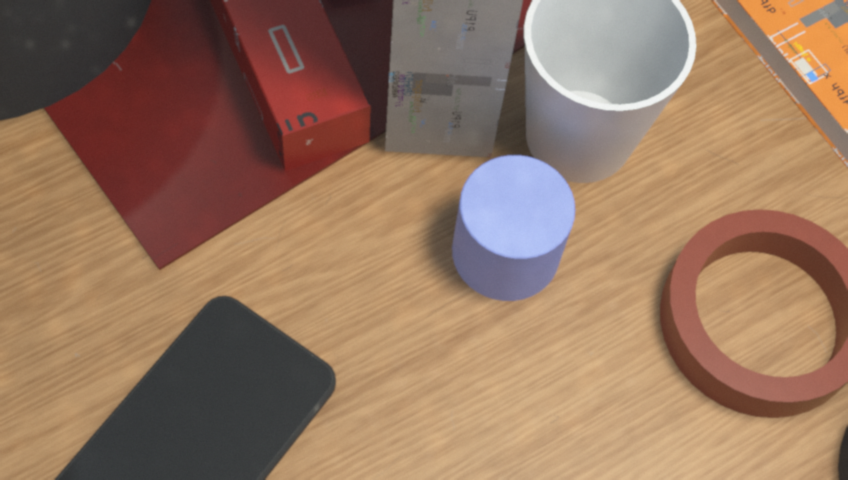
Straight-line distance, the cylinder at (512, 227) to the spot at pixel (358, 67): 147 millimeters.
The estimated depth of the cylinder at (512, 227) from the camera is 642 millimeters.
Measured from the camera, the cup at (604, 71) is 715 millimeters away.
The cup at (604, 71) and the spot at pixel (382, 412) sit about 213 millimeters from each other.
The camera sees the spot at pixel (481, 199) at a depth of 647 millimeters.
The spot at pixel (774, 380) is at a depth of 646 millimeters.
